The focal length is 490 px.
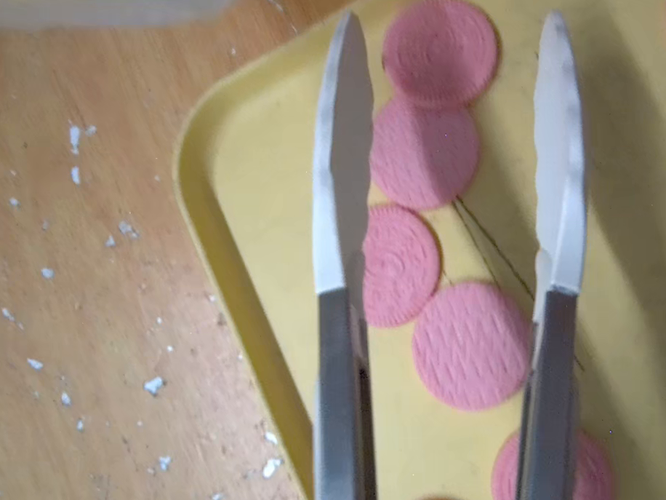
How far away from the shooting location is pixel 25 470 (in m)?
0.221

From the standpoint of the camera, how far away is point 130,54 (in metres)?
0.233

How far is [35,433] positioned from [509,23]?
0.242m

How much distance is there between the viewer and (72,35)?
0.796 feet

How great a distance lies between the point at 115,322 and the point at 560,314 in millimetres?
186

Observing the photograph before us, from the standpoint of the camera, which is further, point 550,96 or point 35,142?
point 35,142

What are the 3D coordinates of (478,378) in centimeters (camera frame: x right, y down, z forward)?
(5.3, 4.3, 16.7)

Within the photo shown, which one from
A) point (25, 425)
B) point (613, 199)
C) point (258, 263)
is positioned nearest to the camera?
point (613, 199)

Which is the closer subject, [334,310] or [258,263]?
[334,310]

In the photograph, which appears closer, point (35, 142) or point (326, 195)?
point (326, 195)

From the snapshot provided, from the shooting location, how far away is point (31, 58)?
0.809ft

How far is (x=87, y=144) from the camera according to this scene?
233mm

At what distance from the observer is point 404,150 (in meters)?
0.187

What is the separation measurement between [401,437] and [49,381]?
14.7cm

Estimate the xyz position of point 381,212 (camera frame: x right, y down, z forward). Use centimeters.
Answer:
(2.0, -1.3, 18.7)

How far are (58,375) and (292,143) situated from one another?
0.131m

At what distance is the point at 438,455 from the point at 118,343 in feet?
0.444

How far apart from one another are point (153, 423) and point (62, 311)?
0.194 feet

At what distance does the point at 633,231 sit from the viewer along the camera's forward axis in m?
0.159

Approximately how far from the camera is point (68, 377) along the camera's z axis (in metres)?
0.221

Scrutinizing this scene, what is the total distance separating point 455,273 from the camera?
0.178 metres

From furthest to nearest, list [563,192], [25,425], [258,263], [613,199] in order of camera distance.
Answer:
[25,425]
[258,263]
[613,199]
[563,192]

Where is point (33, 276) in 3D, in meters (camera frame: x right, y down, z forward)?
(-0.120, 0.012, 0.232)
